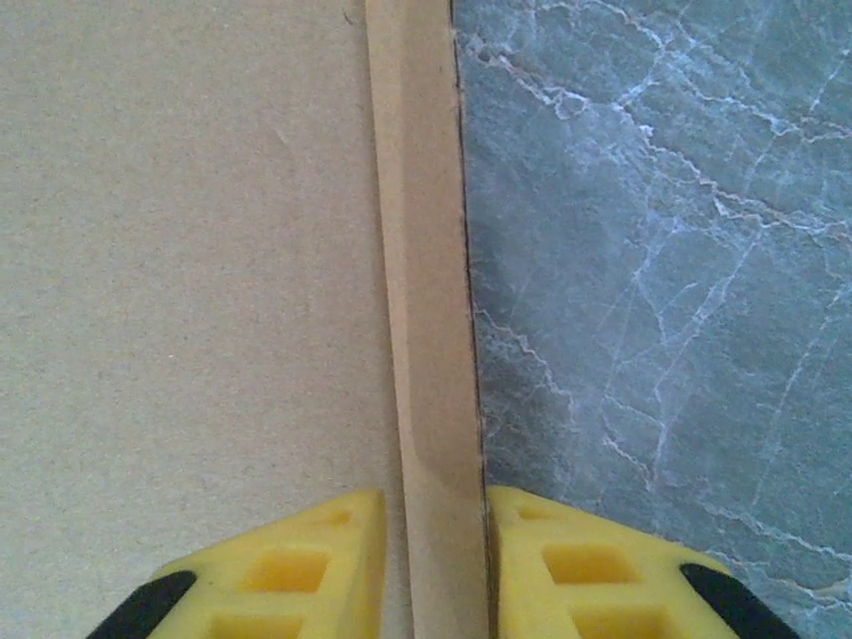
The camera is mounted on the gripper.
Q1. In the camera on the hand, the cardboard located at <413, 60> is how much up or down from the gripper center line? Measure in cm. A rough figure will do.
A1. Just 7 cm up.

